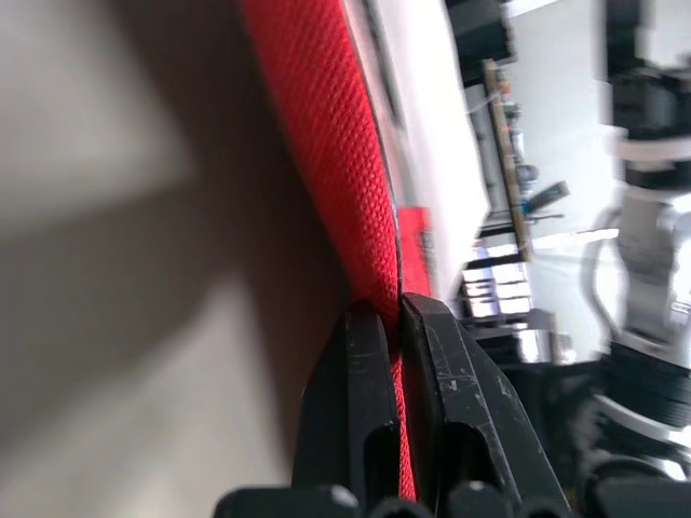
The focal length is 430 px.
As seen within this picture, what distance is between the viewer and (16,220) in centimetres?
7.0

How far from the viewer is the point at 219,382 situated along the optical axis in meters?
0.107

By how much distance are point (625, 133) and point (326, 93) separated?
0.235 m

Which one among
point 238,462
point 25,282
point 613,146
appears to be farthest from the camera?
point 613,146

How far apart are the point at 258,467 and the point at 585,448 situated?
278mm

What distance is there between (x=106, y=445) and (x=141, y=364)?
0.054 feet

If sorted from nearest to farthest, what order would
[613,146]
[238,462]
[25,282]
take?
[25,282]
[238,462]
[613,146]

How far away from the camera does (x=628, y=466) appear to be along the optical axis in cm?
26.8

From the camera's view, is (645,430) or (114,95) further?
(645,430)

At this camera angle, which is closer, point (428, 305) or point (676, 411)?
point (428, 305)

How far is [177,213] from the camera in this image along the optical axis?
10.0 centimetres

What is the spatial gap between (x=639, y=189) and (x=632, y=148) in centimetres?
2.7

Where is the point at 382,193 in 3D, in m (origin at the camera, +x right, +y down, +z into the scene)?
(0.007, -0.013, 0.083)

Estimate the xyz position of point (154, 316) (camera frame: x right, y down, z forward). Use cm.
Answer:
(-4.2, 1.2, 9.2)

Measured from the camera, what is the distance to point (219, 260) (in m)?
0.111

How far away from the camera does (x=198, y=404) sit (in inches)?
3.97

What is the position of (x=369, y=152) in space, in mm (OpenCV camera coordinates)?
(5, -20, 80)

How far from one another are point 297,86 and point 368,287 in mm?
42

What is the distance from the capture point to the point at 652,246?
0.838 feet

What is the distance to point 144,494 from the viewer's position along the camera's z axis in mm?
88

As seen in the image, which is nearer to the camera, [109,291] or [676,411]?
[109,291]

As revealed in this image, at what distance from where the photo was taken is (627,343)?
0.934 feet

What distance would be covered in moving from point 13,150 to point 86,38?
0.030m
